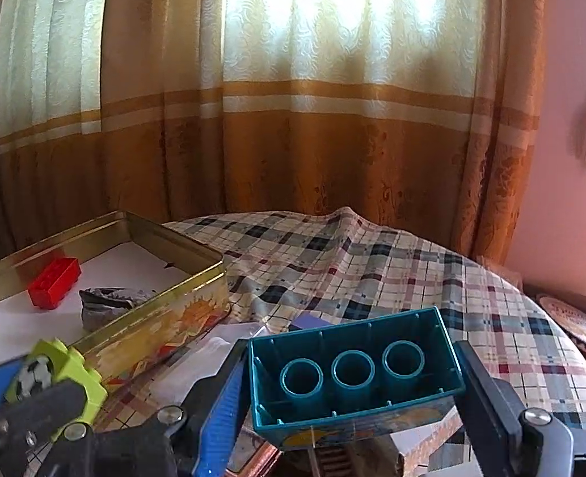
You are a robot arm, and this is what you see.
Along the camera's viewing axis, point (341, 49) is 62.0 cm out.
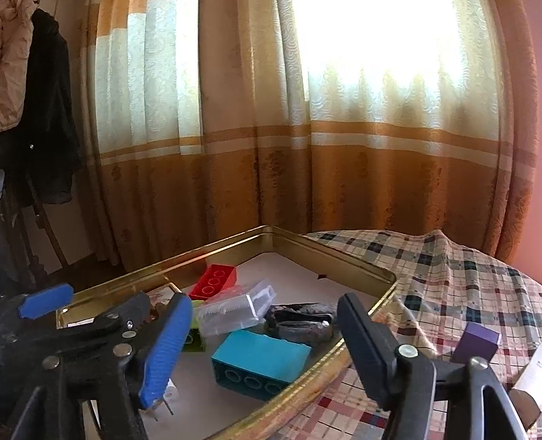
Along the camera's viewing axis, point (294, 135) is 69.0 cm out.
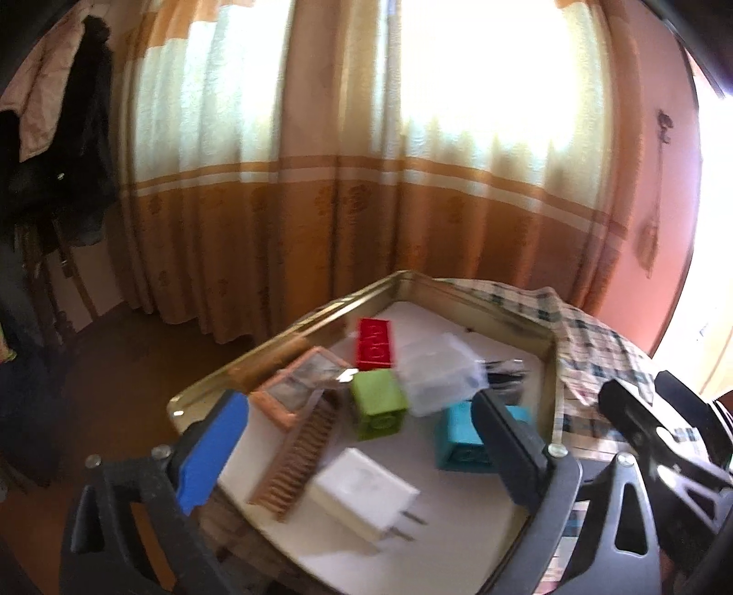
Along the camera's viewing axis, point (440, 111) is 52.3 cm out.
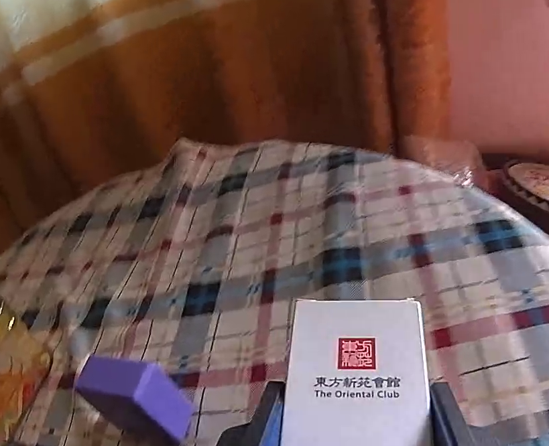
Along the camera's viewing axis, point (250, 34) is 54.7 cm out.
